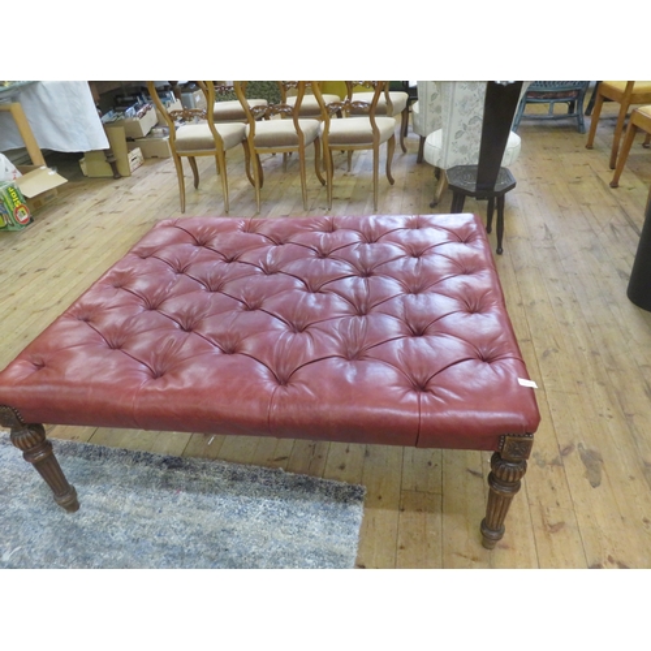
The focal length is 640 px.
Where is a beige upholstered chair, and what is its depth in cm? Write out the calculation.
Pixel: (201, 138)
Endpoints: (150, 81), (228, 210)
Span in the image = √((228 − 150)² + (210 − 81)²) = 151 px
Actual span ≈ 81.4 cm
Depth = focal length × actual span ÷ span in the image = 640 × 81.4 ÷ 151 = 345.0 cm
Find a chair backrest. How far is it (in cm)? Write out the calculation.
Pixel: (496, 129)
Endpoints: (483, 190), (505, 82)
Span in the image = √((505 − 483)² + (190 − 82)²) = 110 px
Actual span ≈ 46.0 cm
Depth = focal length × actual span ÷ span in the image = 640 × 46.0 ÷ 110 = 267.6 cm
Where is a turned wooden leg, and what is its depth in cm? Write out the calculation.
Pixel: (504, 486)
Endpoints: (486, 547), (518, 436)
Span in the image = √((518 − 486)² + (547 − 436)²) = 116 px
Actual span ≈ 31.7 cm
Depth = focal length × actual span ÷ span in the image = 640 × 31.7 ÷ 116 = 174.9 cm
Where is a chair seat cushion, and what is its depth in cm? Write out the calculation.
Pixel: (469, 155)
Endpoints: (423, 151), (518, 151)
Span in the image = 518 − 423 = 95 px
Actual span ≈ 47.5 cm
Depth = focal length × actual span ÷ span in the image = 640 × 47.5 ÷ 95 = 320.0 cm
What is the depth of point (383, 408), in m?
1.722
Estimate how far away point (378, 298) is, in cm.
201.3
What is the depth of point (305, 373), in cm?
180.8
